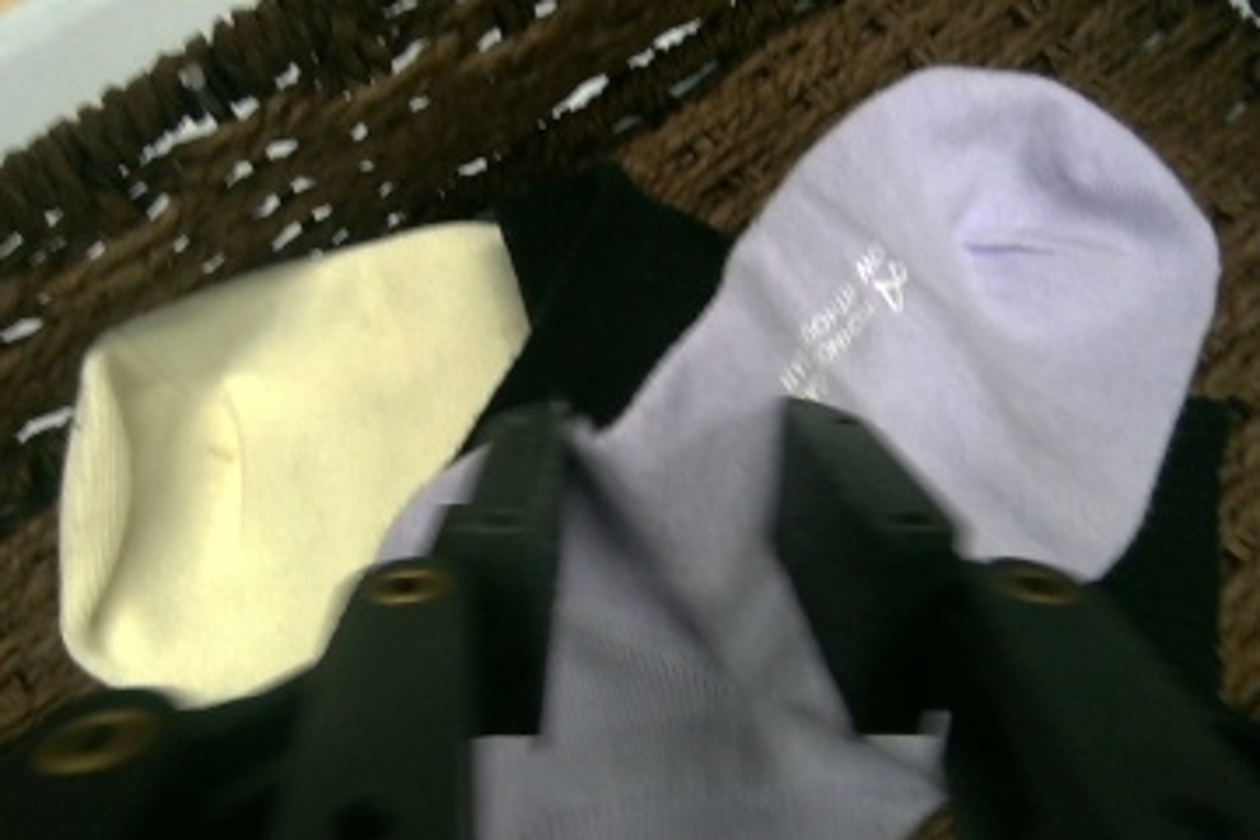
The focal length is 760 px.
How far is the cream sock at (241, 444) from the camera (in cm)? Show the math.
Physical span ≈ 8.7 cm
Edges: (88, 673), (377, 243)
Span in the image = sqrt((377 - 88)^2 + (673 - 243)^2) = 518 px
Distance from the camera = focal length * physical span / span in the image = 760 * 8.7 / 518 = 12.8 cm
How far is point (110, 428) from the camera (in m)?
0.125
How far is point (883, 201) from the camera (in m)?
0.128
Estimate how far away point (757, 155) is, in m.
0.164
